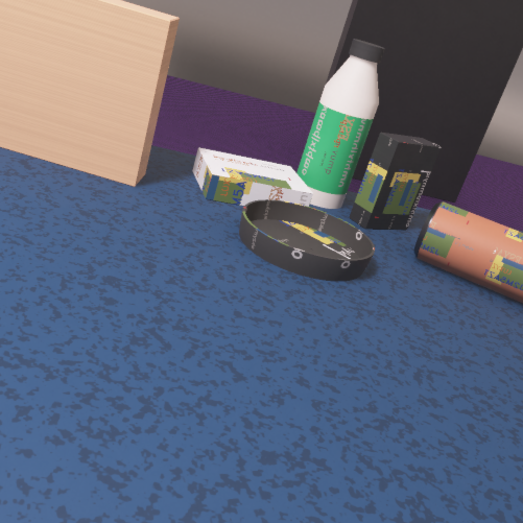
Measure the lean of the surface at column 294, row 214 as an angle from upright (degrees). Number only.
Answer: 7
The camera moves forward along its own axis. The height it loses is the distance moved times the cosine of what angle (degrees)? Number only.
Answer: 67
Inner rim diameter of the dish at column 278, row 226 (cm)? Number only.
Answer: 10.4
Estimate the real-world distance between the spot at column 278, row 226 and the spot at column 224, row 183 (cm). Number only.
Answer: 6.0
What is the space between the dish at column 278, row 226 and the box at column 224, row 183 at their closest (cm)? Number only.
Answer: 2.1
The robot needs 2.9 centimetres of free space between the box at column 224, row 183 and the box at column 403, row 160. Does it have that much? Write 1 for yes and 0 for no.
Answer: 1
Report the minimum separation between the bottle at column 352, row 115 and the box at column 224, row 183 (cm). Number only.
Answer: 0.7
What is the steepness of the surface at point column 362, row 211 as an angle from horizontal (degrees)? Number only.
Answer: 90
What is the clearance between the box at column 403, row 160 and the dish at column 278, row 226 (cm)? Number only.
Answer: 6.0
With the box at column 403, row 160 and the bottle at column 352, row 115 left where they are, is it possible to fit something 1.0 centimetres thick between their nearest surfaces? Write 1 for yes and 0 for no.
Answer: 1
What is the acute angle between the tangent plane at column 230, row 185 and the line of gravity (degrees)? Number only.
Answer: 0
